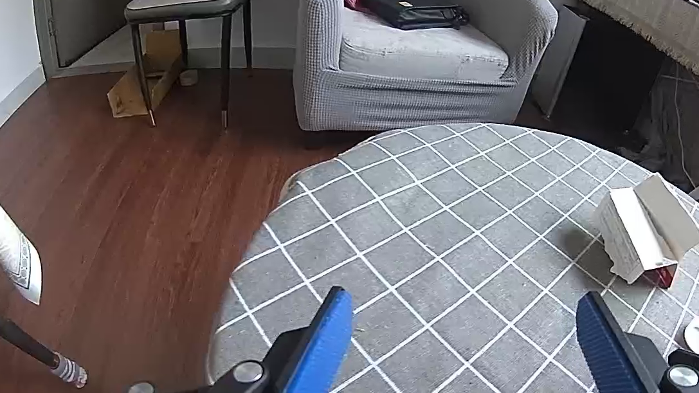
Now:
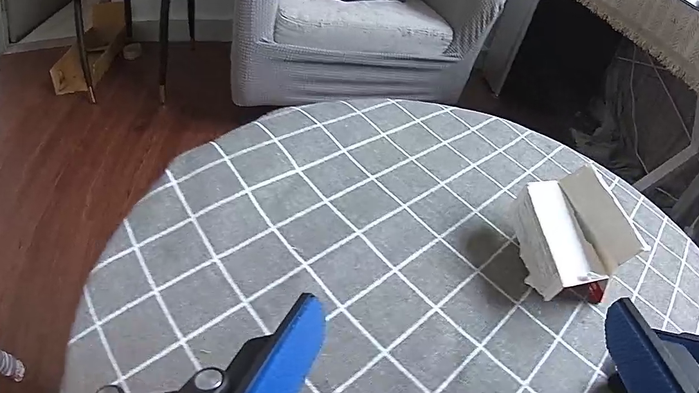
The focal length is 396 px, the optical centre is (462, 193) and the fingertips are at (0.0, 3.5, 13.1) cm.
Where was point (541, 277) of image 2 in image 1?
[624, 266]
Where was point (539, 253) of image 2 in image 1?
[622, 246]
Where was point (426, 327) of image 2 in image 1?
[539, 305]
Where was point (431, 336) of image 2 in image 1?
[544, 312]
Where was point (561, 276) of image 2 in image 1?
[642, 261]
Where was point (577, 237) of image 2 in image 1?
[651, 231]
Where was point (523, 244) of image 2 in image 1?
[607, 240]
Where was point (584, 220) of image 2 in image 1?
[656, 218]
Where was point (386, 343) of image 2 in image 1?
[510, 318]
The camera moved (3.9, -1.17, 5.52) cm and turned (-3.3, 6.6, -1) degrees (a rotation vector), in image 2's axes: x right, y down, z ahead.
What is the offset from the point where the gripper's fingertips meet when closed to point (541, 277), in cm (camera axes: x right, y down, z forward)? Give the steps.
Same point in image 1: (624, 266)
Lens distortion: too large to triangulate
Depth ≈ 23.1 cm
Right of the camera ≈ 4.7 cm
Down from the camera ≈ 5.1 cm
From the fingertips = (right, down, depth) - fingertips = (4.7, 5.1, 23.1) - (0.0, 3.5, 13.1) = (4.7, 1.6, 10.0) cm
If I closed now, would that point be between the fingertips? no
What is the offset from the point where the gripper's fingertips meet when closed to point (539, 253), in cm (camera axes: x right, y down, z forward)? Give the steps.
Same point in image 1: (622, 246)
Lens distortion: too large to triangulate
Depth ≈ 23.4 cm
Right of the camera = (x - centre x) · depth / focal length = (539 - 462) · 23.4 / 396 = 4.5 cm
Down from the camera = (y - centre y) · depth / focal length = (253 - 193) · 23.4 / 396 = 3.5 cm
From the fingertips = (right, down, depth) - fingertips = (4.5, 3.5, 23.4) - (0.0, 3.5, 13.1) = (4.5, 0.0, 10.3) cm
If I closed now, would that point be between the fingertips? no
